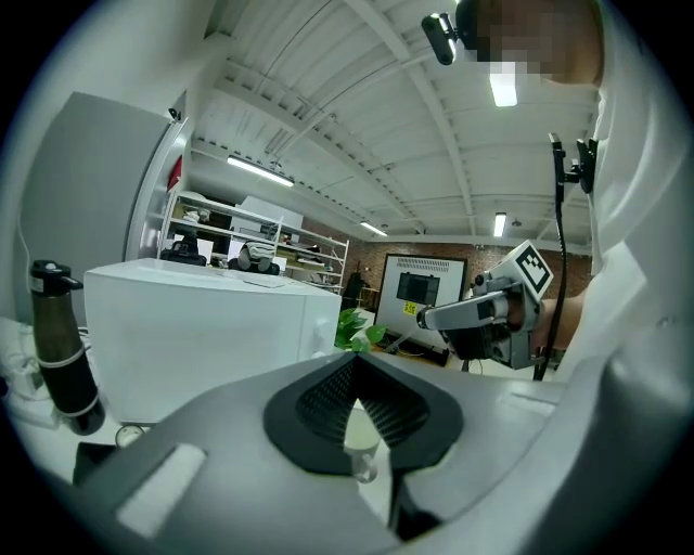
Find the distance between the point at 281,373 and the camera.
A) 0.07 metres
B) 0.02 metres
C) 0.05 metres
D) 0.03 metres
A) 0.07 metres
Can you tell how far the point at 210,184 is from the camera?
A) 1.24 metres
B) 2.67 metres
B) 2.67 metres
For the point at 355,179 and the point at 218,231, whose distance to the camera is larger?
A) the point at 218,231
B) the point at 355,179
B) the point at 355,179
Let me know the depth of the point at 217,181.
A) 0.89 metres
B) 1.50 metres
C) 2.54 metres
C) 2.54 metres
